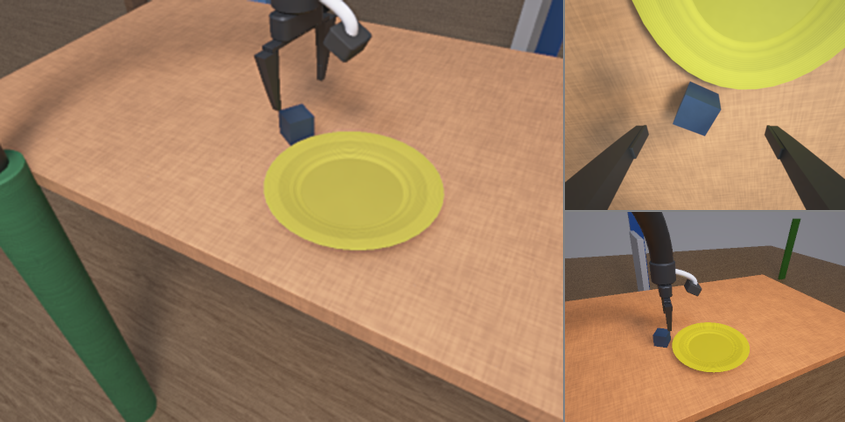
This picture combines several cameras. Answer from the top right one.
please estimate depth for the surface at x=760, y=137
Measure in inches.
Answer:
8
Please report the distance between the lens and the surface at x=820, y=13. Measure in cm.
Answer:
13
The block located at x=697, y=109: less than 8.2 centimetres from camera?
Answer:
no
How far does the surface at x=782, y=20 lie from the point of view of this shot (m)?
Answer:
0.13
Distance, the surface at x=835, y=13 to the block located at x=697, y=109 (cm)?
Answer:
15
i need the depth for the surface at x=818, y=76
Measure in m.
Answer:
0.16
